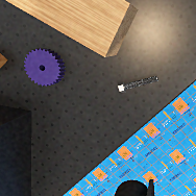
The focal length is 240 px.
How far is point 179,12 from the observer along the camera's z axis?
286 millimetres

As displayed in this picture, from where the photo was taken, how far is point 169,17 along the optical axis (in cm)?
29.1

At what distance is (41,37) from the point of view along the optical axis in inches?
13.85

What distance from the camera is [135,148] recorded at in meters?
1.006

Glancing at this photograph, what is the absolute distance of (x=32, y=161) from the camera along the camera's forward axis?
0.403 m
